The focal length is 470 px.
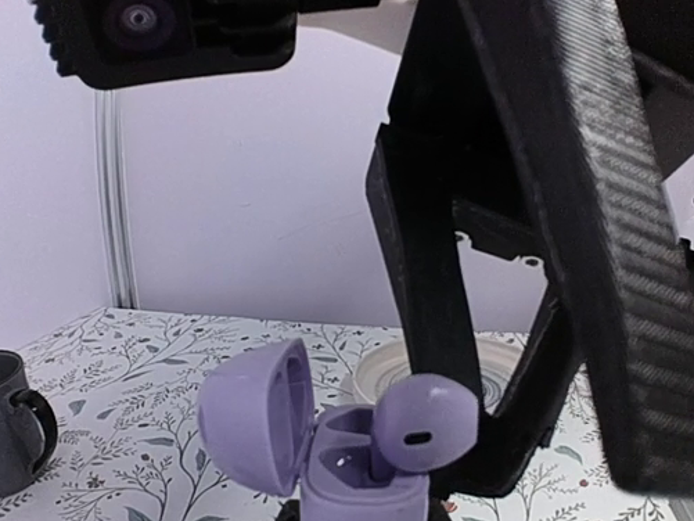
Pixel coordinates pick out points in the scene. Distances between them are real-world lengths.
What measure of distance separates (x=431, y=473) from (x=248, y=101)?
2.049 ft

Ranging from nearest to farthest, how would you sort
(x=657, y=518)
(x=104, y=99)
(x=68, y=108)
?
1. (x=657, y=518)
2. (x=68, y=108)
3. (x=104, y=99)

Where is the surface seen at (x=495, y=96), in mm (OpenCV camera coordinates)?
(16, -17, 46)

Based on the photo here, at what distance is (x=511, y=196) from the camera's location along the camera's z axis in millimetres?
108

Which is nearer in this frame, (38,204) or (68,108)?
(38,204)

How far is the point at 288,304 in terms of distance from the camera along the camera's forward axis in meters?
0.675

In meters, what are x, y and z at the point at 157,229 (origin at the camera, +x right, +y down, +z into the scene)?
(-0.298, -0.050, 0.702)

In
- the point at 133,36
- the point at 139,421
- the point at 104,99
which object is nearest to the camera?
the point at 133,36

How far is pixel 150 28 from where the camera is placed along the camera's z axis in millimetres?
82

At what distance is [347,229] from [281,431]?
567mm

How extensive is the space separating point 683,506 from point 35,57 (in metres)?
0.844

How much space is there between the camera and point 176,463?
0.319 metres

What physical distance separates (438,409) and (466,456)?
0.022m

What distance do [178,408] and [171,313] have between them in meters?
0.284

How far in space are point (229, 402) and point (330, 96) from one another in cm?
58.0

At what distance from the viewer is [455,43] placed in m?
0.085

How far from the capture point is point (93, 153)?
0.660 meters

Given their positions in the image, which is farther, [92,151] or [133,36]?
[92,151]

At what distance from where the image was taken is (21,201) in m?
0.523

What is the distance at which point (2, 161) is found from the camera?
48.5cm

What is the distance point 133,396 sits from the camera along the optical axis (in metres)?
0.416

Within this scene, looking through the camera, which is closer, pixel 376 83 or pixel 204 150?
pixel 376 83

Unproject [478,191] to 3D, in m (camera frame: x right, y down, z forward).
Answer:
(0.030, -0.016, 0.105)
